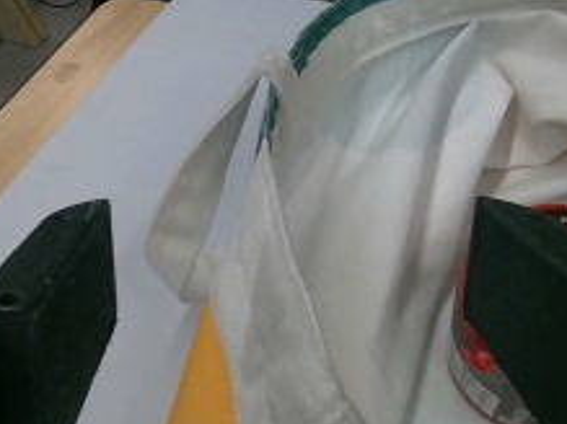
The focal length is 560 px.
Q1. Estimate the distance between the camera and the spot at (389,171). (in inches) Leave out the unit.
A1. 9.5

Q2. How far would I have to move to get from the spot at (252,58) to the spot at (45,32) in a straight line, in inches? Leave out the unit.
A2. 53.4

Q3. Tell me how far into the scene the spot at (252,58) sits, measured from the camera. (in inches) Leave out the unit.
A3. 15.5

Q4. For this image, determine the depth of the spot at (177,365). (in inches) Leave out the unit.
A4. 10.8

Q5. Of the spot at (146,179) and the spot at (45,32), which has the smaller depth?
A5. spot at (146,179)

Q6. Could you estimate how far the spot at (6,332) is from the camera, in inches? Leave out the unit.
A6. 2.5

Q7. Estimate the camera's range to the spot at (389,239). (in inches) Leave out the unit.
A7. 9.2

